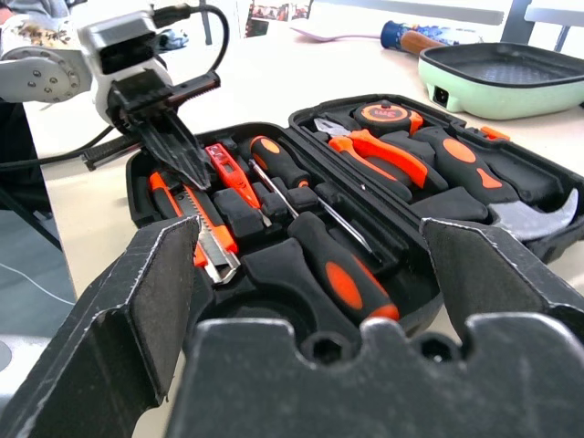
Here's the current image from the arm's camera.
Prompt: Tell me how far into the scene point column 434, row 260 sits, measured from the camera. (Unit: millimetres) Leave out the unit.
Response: 98

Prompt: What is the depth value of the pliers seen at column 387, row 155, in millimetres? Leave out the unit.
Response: 293

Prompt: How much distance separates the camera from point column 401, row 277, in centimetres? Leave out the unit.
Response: 20.4

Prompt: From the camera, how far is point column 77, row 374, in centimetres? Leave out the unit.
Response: 5.4

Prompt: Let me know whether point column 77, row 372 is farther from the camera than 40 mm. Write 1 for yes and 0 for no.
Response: 1

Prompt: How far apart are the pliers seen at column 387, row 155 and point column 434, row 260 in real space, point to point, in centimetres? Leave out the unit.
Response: 20.8

